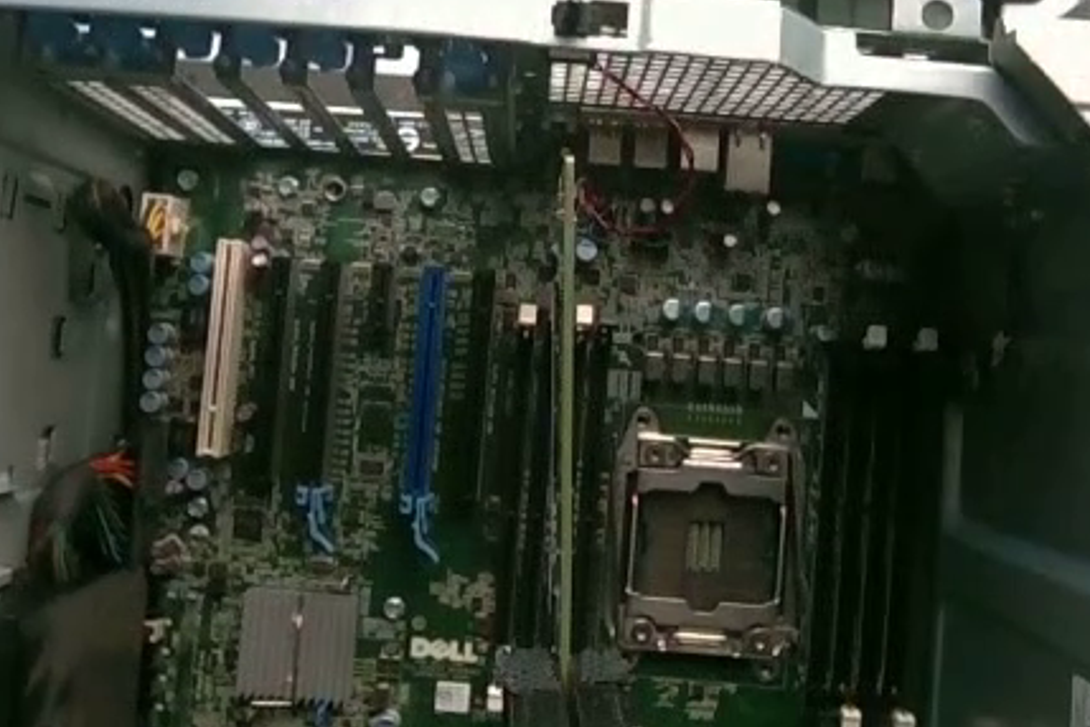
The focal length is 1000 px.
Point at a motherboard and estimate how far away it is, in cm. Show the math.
Location: (367, 390)
Opposite edges: (166, 492), (928, 474)
Apparent size = √((928 - 166)² + (492 - 474)²) = 762 px
Physical size ≈ 30.2 cm
Distance from the camera = focal length × physical size / apparent size = 1000 × 30.2 / 762 = 39.6 cm
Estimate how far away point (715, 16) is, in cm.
25.9
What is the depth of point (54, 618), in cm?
30.4
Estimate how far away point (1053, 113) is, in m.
0.269
